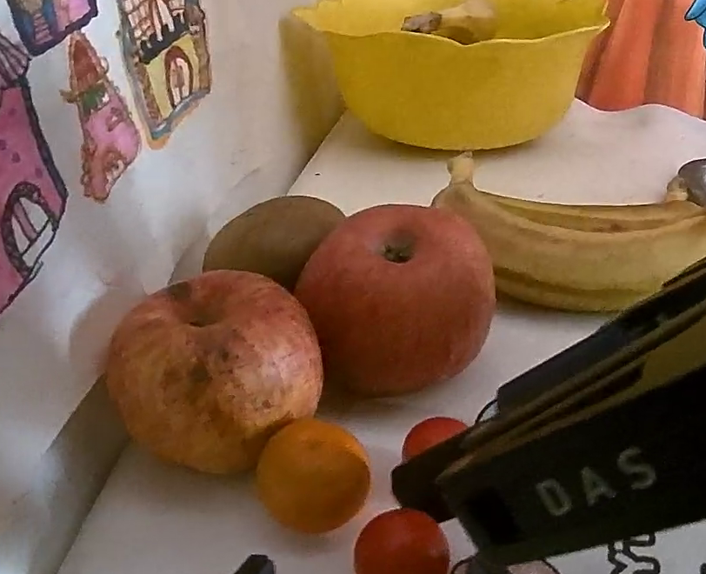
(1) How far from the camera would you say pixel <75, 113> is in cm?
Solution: 19.2
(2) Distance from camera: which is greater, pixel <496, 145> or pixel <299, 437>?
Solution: pixel <496, 145>
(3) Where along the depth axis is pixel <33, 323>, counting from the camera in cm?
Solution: 16.8
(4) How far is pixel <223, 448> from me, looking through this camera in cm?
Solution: 18.0
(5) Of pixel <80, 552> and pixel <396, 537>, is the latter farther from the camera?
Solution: no
